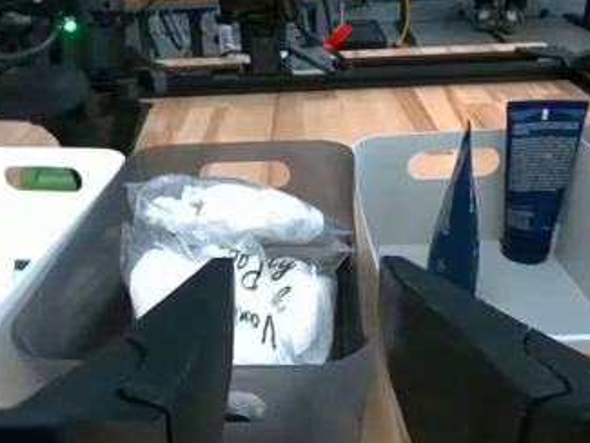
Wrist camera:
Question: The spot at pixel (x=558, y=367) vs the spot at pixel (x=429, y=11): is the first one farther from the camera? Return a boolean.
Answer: False

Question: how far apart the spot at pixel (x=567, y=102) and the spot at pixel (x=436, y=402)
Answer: 30.8 centimetres.

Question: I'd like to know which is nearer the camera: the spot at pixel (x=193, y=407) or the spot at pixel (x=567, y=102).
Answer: The spot at pixel (x=193, y=407).

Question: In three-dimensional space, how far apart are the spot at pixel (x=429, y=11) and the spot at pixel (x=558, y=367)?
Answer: 460.4 centimetres.

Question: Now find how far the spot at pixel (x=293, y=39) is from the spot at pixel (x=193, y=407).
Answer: 73.4 centimetres.

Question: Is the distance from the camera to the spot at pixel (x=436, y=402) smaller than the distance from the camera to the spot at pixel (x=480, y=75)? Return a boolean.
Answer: True

